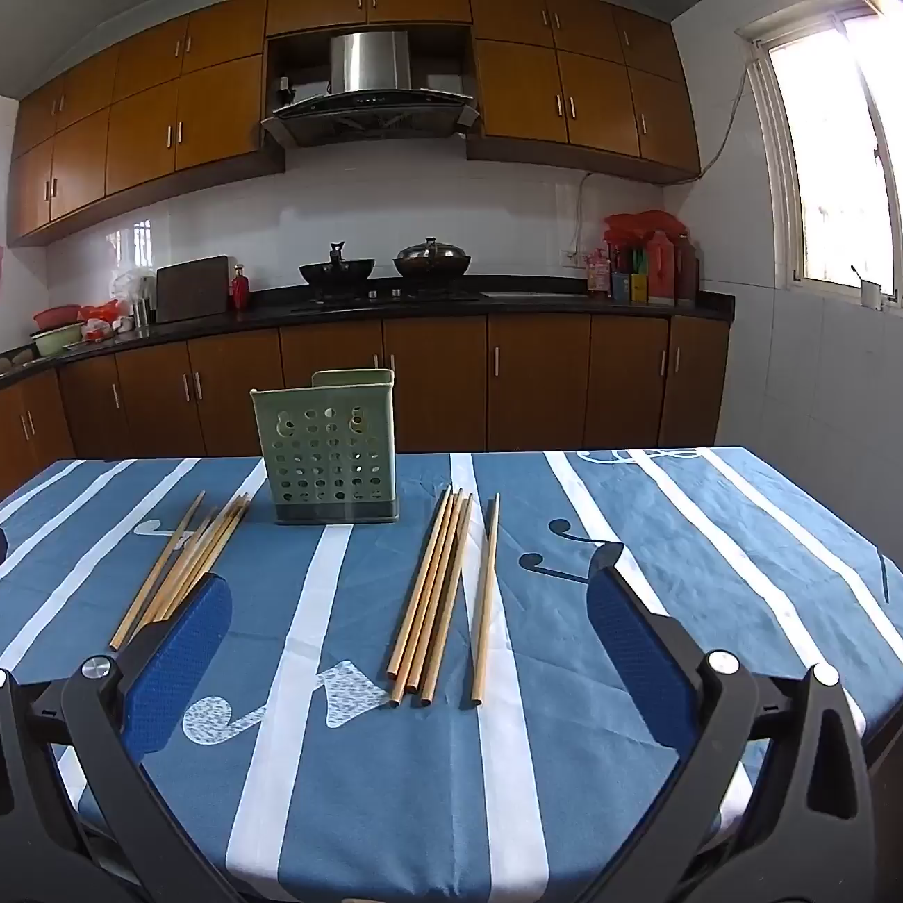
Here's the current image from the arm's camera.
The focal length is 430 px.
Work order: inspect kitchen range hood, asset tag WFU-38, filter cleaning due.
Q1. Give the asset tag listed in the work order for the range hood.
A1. WFU-38

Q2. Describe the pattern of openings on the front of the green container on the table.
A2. Rows of round holes

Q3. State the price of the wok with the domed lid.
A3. Can't tell from the photo

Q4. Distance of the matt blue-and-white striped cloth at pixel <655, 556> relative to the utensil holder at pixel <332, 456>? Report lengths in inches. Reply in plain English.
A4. Estimated: 13 inches.

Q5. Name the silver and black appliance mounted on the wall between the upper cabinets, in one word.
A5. Hood

